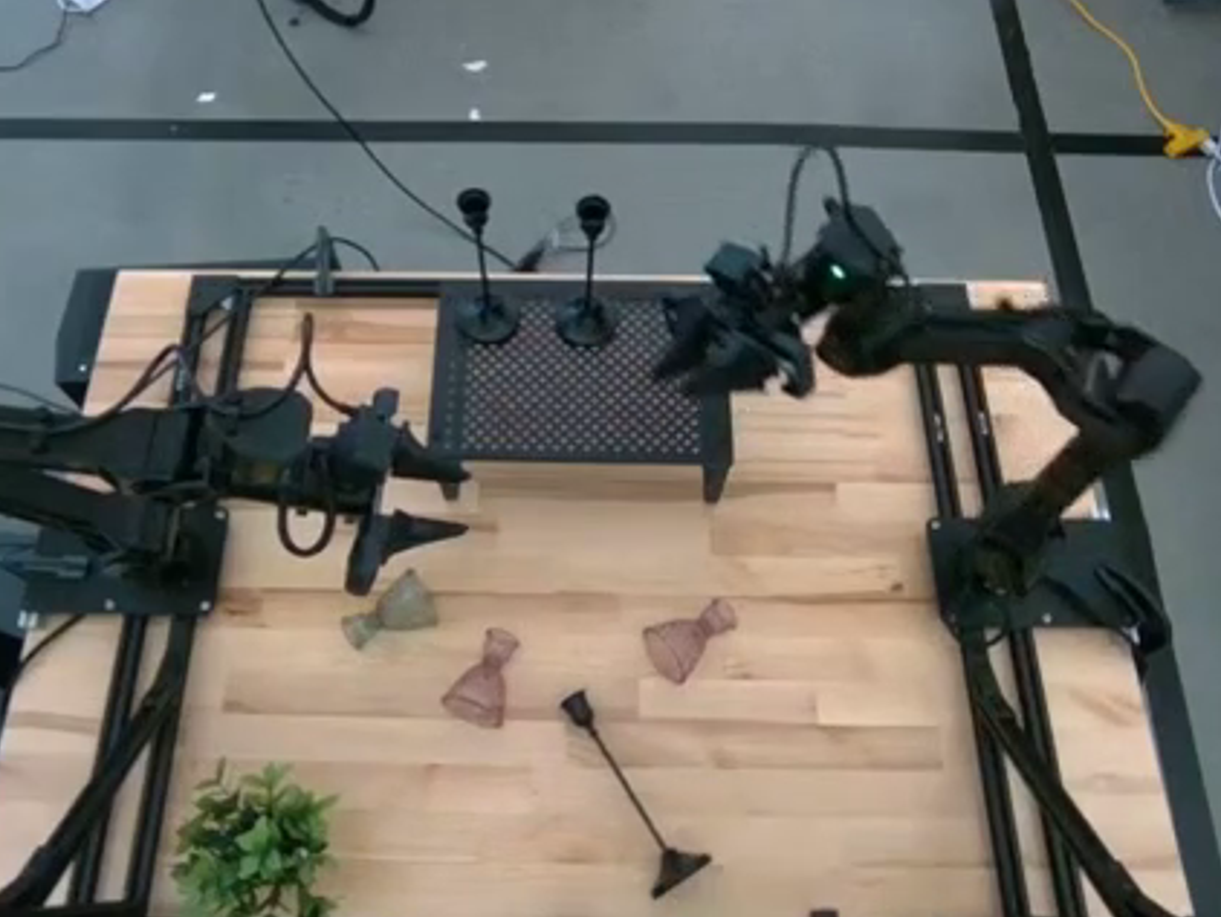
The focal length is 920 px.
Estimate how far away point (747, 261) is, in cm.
80.3
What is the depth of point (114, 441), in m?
0.726
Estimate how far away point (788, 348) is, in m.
0.776
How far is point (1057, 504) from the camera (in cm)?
83.5
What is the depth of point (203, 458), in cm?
72.1
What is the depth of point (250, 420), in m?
0.686
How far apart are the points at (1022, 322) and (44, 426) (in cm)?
77.5
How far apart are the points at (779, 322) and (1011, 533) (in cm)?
31.5
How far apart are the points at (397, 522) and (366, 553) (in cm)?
4.0
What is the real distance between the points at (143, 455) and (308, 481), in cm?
12.8
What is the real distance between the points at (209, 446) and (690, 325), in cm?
43.3
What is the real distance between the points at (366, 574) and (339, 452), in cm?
10.2
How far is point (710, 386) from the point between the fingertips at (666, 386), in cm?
3.9
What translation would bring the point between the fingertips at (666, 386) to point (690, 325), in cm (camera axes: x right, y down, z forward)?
2.5, -5.8, 2.7
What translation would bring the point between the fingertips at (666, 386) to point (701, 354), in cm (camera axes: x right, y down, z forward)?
3.9, -3.2, 4.7
